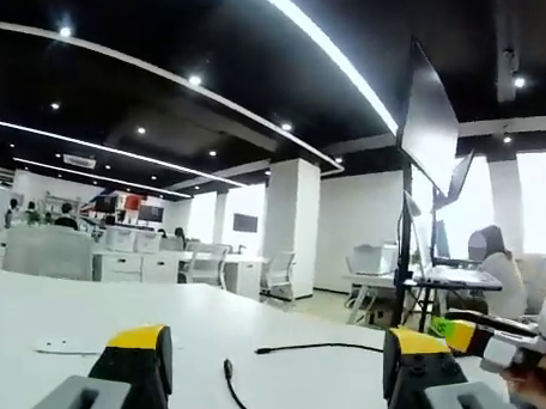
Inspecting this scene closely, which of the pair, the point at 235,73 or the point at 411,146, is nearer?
the point at 411,146

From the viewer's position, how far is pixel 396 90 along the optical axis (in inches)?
103.95

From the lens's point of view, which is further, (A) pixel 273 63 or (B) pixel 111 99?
(B) pixel 111 99

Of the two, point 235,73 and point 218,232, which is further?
point 218,232

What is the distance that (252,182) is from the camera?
21.479ft

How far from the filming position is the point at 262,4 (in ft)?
5.756

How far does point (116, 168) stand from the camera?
5702 mm

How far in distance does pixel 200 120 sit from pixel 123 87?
135.0 centimetres

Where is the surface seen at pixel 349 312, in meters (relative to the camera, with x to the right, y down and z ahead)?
(1.122, 1.593, 3.375)

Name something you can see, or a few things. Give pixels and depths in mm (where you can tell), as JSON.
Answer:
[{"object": "thin pale flat strip", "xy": [62, 346]}, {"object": "stand", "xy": [405, 229], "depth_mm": 748}]

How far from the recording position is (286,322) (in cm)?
66.7

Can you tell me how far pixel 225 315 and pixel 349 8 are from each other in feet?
7.949

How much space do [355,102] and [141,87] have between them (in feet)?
9.602

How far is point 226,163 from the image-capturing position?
5666 mm

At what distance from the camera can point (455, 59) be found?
73.68 inches

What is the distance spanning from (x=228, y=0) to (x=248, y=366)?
252.3cm

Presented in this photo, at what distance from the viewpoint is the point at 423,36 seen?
5.732 ft

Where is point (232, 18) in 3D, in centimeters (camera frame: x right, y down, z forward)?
(-38.5, -179.0, 192.8)
